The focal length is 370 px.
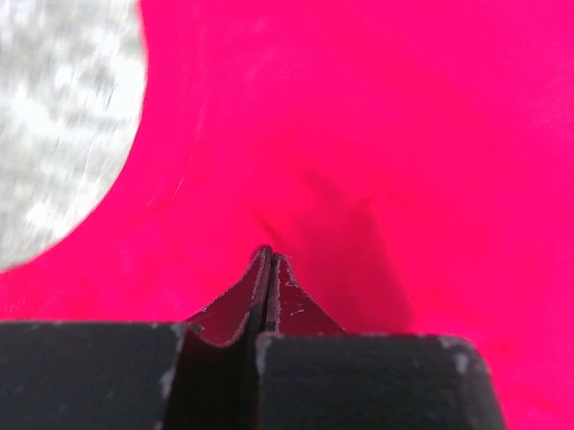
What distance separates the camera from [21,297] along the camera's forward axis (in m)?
0.169

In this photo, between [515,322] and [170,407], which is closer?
[170,407]

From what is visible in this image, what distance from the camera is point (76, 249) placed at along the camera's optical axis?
174mm

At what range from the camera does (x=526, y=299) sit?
0.195 metres

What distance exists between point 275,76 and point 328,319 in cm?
12.4

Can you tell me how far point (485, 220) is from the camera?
187 mm

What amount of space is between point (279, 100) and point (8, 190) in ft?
0.434

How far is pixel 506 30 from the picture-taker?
0.569ft

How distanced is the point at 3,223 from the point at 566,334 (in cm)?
29.5

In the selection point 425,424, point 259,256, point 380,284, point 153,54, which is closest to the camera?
point 425,424

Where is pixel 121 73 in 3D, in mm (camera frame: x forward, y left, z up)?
(166, 75, 64)

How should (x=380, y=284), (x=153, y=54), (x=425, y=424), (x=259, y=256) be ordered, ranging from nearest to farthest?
(x=425, y=424) → (x=259, y=256) → (x=153, y=54) → (x=380, y=284)

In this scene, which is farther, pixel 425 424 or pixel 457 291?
pixel 457 291

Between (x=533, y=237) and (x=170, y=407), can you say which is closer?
(x=170, y=407)

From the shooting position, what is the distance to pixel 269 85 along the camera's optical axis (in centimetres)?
17.0

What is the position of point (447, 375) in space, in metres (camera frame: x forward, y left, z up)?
(0.031, -0.014, -0.014)

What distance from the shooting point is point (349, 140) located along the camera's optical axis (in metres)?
0.176

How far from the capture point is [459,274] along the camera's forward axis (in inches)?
7.50

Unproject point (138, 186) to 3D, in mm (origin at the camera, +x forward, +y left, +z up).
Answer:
(174, 70, 13)

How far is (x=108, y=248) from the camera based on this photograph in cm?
17.4

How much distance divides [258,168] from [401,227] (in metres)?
0.076

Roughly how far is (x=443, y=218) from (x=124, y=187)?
0.156m

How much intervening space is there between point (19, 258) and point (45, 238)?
0.64 inches
